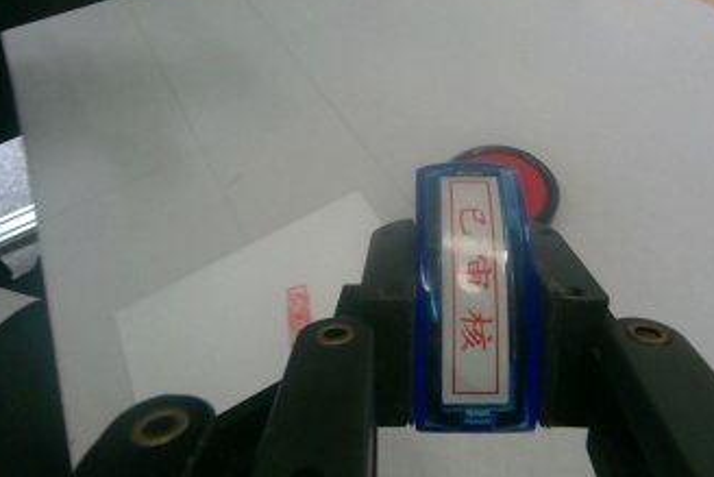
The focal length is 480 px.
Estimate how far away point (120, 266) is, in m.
0.268
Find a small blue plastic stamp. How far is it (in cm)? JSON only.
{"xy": [475, 384], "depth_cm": 7.9}
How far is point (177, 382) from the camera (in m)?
0.226
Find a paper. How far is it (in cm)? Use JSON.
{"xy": [203, 334], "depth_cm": 24.0}
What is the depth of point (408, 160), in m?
0.300
